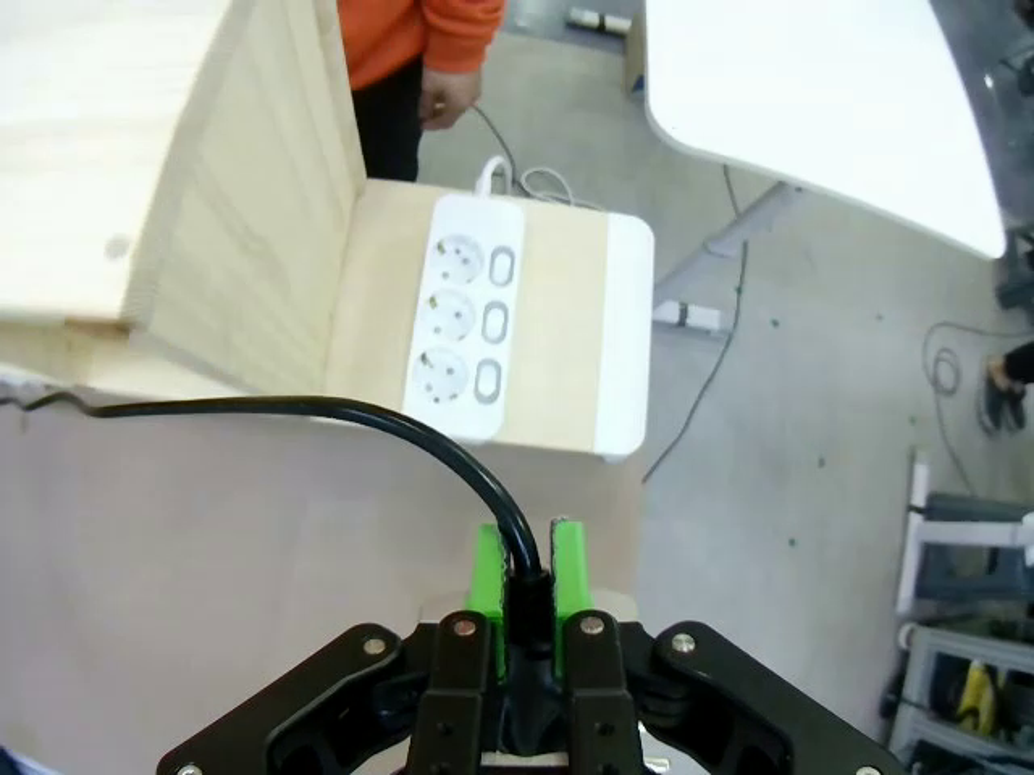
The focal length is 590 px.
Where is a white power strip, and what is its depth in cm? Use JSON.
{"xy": [458, 375], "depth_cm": 39.4}
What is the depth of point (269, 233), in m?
0.248
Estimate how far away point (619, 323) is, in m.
0.455
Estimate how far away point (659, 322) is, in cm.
148.9
